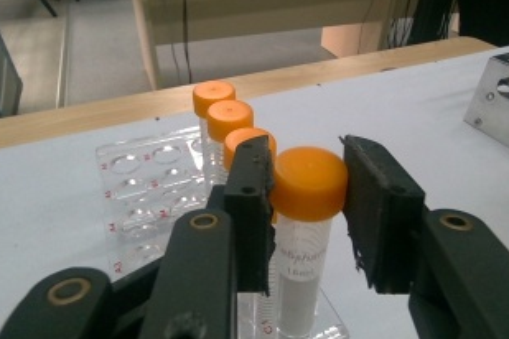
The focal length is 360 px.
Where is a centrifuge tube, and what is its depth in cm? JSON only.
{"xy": [307, 195], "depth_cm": 9.7}
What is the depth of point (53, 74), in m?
2.005
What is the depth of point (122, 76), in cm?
200.6
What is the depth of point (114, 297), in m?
0.062
